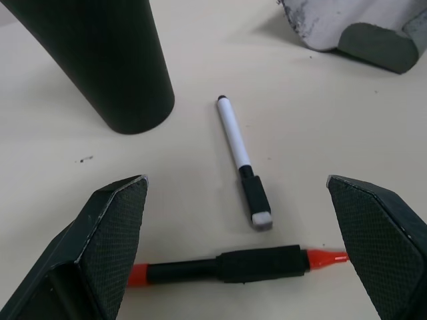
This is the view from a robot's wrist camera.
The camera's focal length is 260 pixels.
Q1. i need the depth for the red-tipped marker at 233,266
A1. roughly 5.1 in

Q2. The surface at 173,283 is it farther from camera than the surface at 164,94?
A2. no

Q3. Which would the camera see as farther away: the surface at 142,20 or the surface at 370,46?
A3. the surface at 370,46

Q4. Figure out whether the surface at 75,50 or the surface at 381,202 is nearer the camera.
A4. the surface at 381,202

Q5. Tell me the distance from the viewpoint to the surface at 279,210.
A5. roughly 5.9 in

